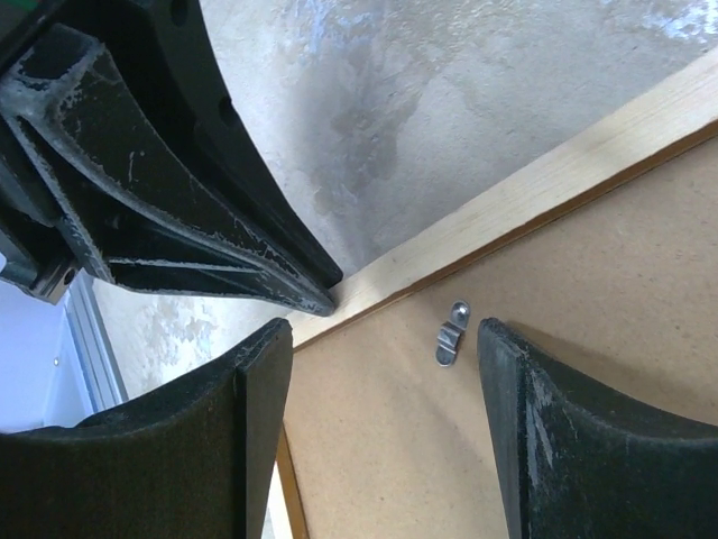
Operator: What is the distance between the camera and the point at x=646, y=408 in inches?
Robot: 3.1
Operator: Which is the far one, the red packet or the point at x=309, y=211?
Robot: red packet not found
Operator: distance from the point at x=211, y=311 to the clip near x=451, y=334 in inches?
Robot: 7.9
